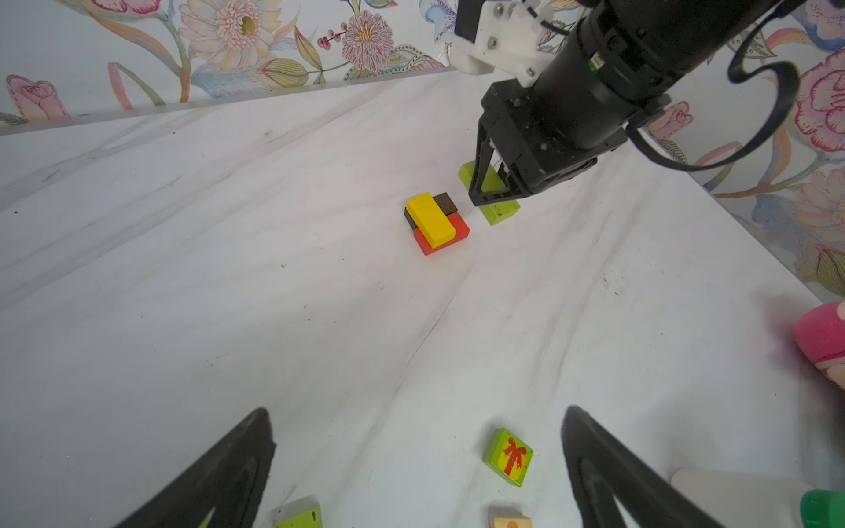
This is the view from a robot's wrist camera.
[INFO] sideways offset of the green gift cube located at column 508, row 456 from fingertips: right: 3.0 inches
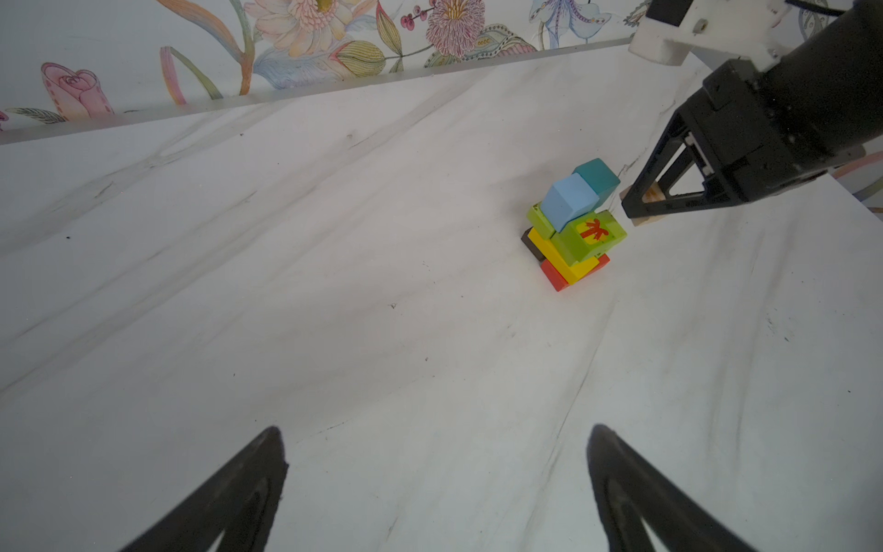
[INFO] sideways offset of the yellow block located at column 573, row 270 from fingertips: right: 4.9 inches
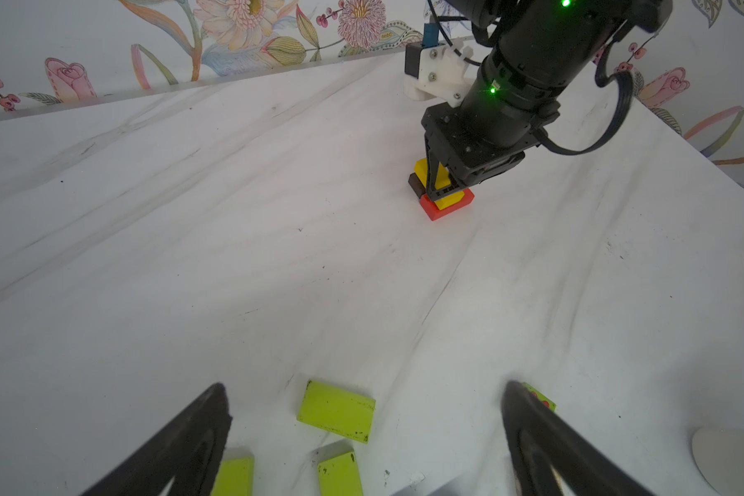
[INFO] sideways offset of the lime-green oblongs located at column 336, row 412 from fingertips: left: 0.9 inches
